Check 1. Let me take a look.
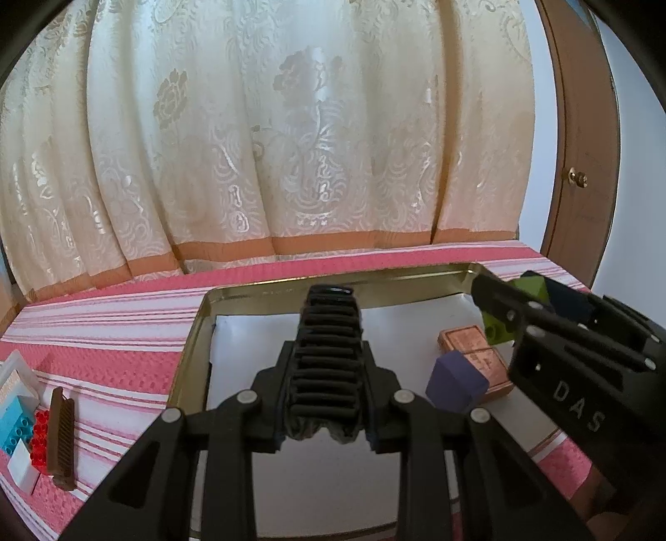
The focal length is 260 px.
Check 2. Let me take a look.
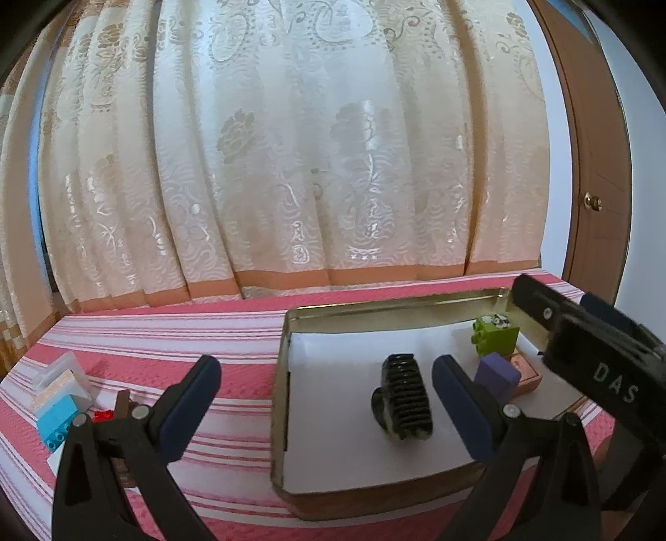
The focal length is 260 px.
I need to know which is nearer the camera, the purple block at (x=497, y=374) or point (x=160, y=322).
The purple block at (x=497, y=374).
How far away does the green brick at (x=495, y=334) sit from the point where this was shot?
0.195 meters.
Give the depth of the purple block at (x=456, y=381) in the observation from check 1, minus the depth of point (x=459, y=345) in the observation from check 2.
-0.121 meters.
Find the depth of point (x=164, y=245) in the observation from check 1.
0.318 meters.
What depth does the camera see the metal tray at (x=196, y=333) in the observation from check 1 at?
0.172 meters.
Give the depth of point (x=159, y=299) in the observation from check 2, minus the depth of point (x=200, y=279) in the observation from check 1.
0.059 meters.
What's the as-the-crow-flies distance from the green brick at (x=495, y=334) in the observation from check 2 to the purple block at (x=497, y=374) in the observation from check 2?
0.049 meters.
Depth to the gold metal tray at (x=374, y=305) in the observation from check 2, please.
0.280 meters.
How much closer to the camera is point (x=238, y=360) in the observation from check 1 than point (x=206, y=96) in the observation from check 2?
0.099 meters.
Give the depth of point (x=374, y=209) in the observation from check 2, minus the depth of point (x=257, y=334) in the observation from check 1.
0.156 meters.
